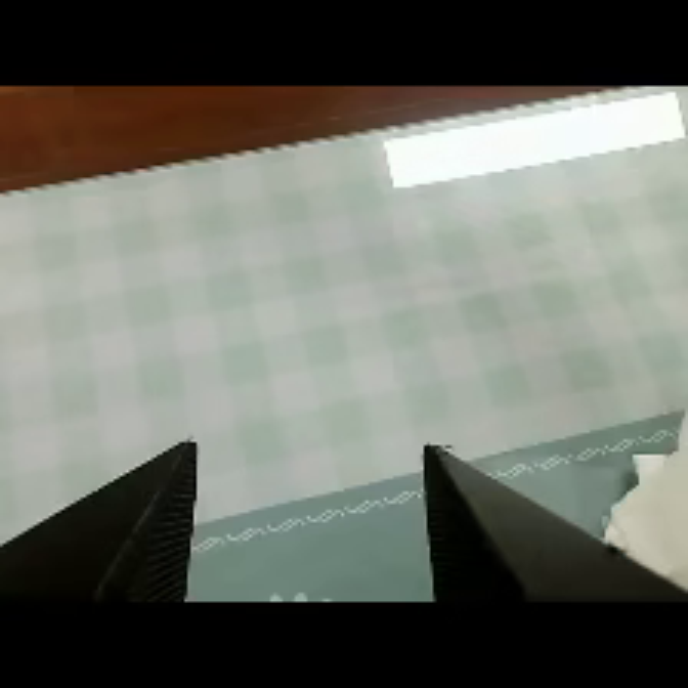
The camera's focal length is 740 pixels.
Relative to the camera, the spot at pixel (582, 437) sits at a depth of 0.673m.
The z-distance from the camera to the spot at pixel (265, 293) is 0.715m.
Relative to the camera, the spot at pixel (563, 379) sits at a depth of 0.694m.
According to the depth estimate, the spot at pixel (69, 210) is 0.742m from the camera.
